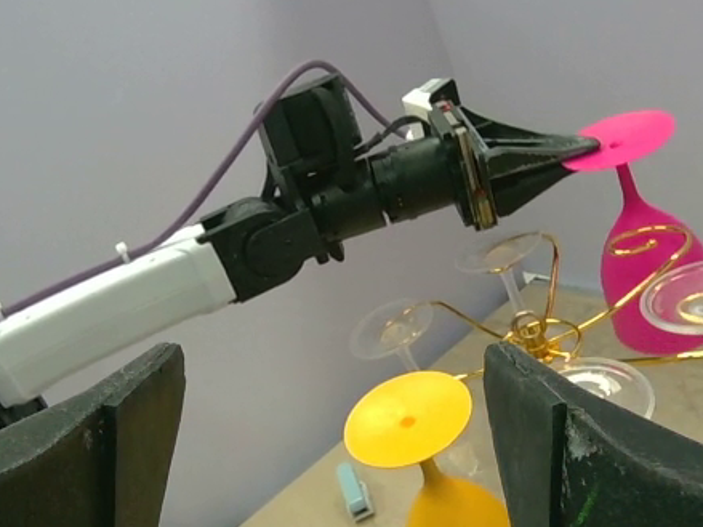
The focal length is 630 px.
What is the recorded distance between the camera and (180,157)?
81.8 centimetres

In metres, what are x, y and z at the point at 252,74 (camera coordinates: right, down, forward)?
(-0.134, -0.253, 0.852)

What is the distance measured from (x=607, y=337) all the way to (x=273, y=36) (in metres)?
0.620

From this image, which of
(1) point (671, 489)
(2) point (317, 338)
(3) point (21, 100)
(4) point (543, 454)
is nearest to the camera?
(1) point (671, 489)

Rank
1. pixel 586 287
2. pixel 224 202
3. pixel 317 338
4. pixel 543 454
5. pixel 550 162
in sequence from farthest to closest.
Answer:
1. pixel 586 287
2. pixel 317 338
3. pixel 224 202
4. pixel 550 162
5. pixel 543 454

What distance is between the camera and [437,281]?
104.9 cm

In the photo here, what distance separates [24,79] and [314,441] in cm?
62.9

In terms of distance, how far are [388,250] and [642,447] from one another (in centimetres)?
90.6

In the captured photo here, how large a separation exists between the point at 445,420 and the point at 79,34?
660 millimetres

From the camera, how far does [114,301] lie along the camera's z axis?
0.430m

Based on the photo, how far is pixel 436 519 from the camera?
0.366 meters

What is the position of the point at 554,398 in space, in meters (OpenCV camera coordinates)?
(0.034, 0.023, 0.106)

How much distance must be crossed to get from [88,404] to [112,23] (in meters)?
0.771

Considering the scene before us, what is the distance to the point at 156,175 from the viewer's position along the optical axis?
31.77 inches

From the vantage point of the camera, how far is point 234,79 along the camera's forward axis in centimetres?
84.1

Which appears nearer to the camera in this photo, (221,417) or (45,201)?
(45,201)

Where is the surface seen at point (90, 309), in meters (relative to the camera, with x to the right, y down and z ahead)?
(-0.179, 0.032, 0.426)

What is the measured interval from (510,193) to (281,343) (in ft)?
1.752

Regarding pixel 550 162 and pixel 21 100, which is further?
pixel 21 100

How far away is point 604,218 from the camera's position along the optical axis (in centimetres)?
93.2

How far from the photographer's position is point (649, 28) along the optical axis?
73.1cm

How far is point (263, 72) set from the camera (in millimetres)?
859

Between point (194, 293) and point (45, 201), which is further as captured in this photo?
point (45, 201)
